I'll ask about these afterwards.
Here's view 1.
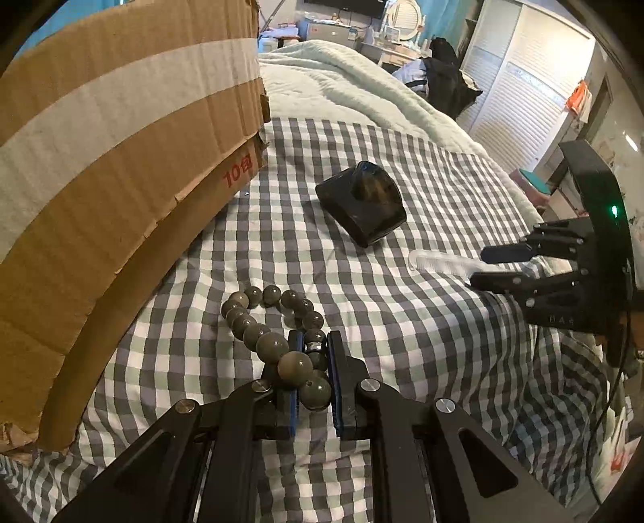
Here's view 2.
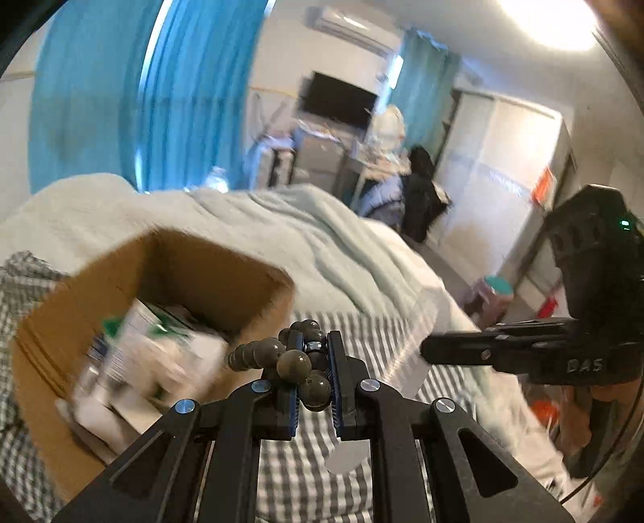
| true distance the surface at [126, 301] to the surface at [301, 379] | 293 millimeters |
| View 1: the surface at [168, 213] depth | 105 millimeters |
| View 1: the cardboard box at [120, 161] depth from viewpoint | 66 millimeters |
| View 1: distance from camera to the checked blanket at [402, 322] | 160 millimeters |
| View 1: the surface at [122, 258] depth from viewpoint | 87 millimeters |
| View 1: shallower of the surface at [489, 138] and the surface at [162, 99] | the surface at [162, 99] |
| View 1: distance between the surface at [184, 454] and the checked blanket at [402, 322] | 150 millimeters |
